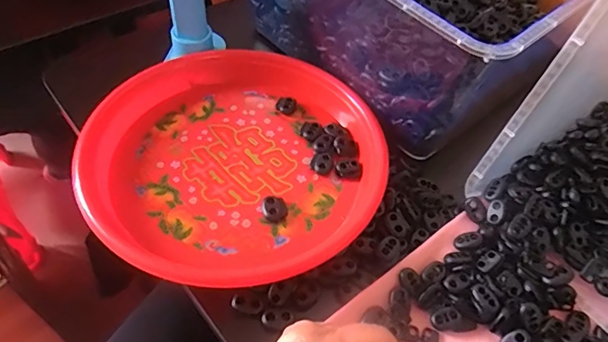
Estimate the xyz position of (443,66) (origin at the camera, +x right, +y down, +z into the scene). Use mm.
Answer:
(117, -88, 387)

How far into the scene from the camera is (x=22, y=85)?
737 millimetres

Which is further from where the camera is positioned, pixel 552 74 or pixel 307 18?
pixel 307 18

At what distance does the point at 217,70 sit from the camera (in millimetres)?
437

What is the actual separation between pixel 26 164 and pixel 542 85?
4.240 feet

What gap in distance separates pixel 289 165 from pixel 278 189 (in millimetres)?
27

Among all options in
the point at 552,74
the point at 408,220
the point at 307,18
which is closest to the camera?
the point at 552,74

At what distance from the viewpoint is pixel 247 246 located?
340 millimetres

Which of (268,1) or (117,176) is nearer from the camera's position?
(117,176)

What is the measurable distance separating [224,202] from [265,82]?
0.135 m

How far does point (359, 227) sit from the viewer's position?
0.329m

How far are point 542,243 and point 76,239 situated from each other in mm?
1061

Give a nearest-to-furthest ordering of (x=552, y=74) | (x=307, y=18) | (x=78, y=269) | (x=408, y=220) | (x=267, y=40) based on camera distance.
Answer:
1. (x=552, y=74)
2. (x=408, y=220)
3. (x=307, y=18)
4. (x=267, y=40)
5. (x=78, y=269)

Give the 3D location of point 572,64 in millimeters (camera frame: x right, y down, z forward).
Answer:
(175, -69, 299)

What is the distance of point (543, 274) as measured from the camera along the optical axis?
1.088 ft

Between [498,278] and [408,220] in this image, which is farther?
[408,220]

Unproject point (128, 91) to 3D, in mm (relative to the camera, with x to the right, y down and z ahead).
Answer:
(-153, -69, 401)

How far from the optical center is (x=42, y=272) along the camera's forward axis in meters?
1.084

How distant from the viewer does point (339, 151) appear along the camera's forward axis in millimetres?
393

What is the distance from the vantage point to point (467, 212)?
370 mm

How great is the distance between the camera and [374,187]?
1.150 feet

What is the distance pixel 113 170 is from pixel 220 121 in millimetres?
100
